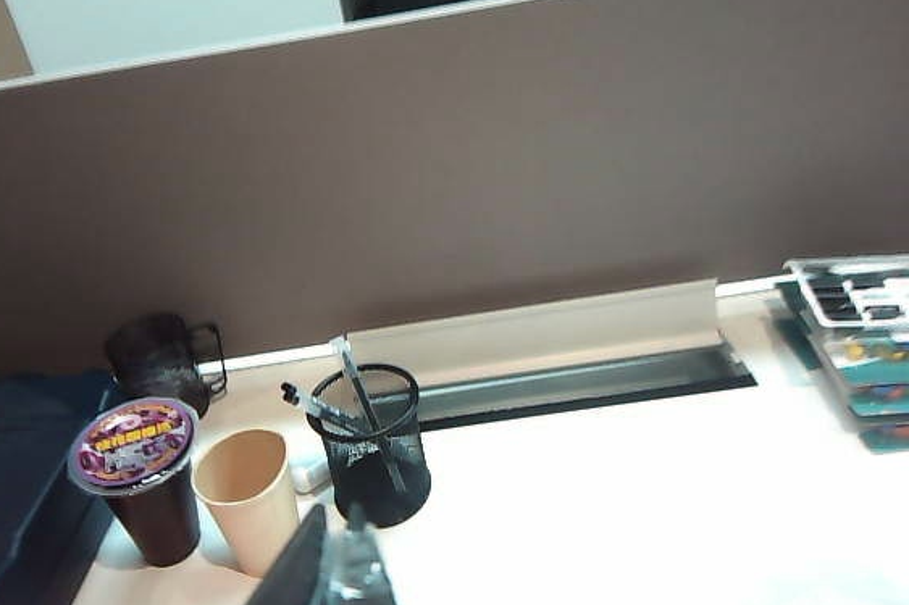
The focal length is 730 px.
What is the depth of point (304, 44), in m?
0.622
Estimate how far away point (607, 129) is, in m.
0.667
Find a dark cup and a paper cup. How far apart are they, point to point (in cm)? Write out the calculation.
Dark cup: pixel (131, 455), depth ≈ 53.9 cm
Paper cup: pixel (242, 479), depth ≈ 57.4 cm
Difference across the image ≈ 7.9 cm
Depth difference = 57.4 - 53.9 = 3.5 cm
Distance = √(difference across the image² + depth difference²) = √(7.9² + 3.5²) = 8.6 cm
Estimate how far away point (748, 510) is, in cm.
54.9
